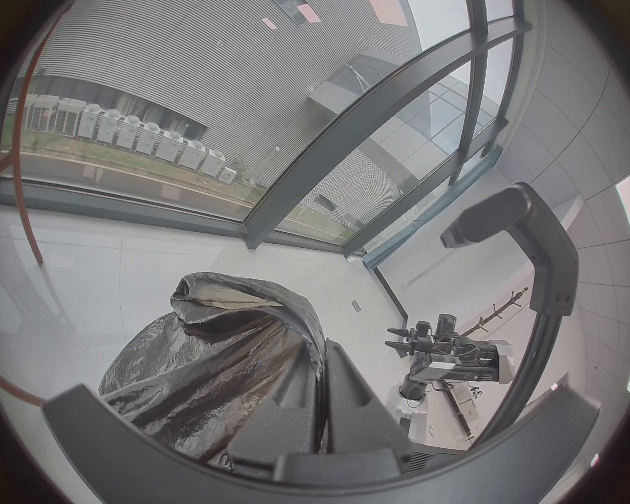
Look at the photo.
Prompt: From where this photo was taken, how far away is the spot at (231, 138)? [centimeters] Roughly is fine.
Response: About 57 centimeters.

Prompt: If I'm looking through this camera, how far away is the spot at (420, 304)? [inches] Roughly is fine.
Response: Maybe 94 inches.

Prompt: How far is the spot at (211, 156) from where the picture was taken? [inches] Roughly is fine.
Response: Maybe 23 inches.

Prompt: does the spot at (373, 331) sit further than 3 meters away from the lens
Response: no

